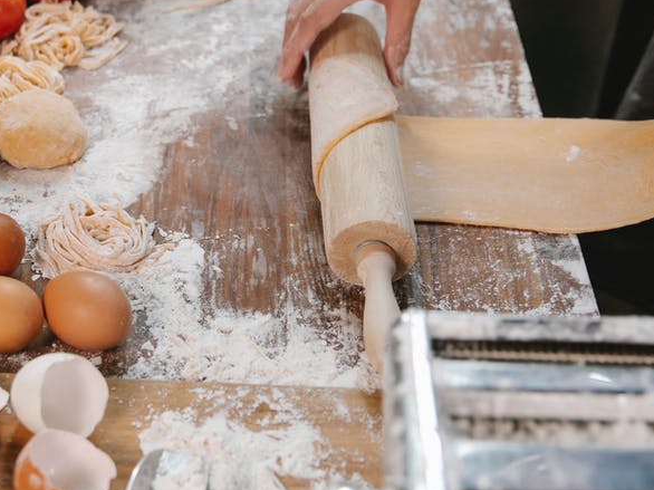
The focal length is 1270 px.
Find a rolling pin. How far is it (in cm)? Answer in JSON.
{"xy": [361, 172], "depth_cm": 78.7}
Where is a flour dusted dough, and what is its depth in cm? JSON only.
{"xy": [548, 152], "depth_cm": 86.7}
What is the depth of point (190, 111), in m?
0.935
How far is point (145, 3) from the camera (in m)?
1.073
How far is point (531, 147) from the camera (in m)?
0.870
